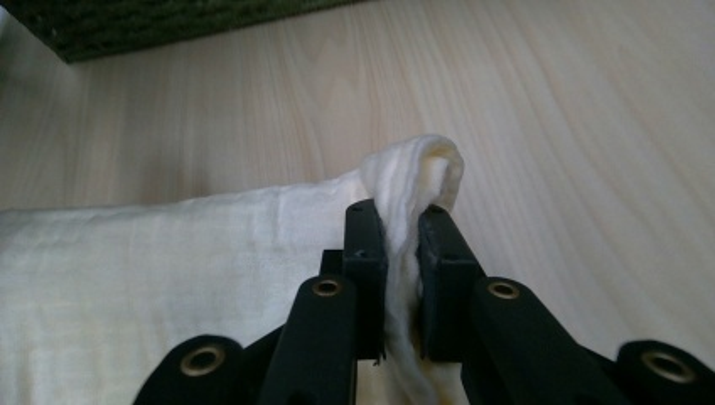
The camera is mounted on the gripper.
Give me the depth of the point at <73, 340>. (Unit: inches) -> It's roughly 4 in from the lens.
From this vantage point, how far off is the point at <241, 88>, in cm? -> Its depth is about 23 cm.
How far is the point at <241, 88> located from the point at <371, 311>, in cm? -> roughly 19 cm
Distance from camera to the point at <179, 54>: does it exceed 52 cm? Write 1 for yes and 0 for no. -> 0
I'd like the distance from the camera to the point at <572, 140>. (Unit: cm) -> The point at <572, 140> sits about 19 cm away.
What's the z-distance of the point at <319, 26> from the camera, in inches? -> 10 in or so.
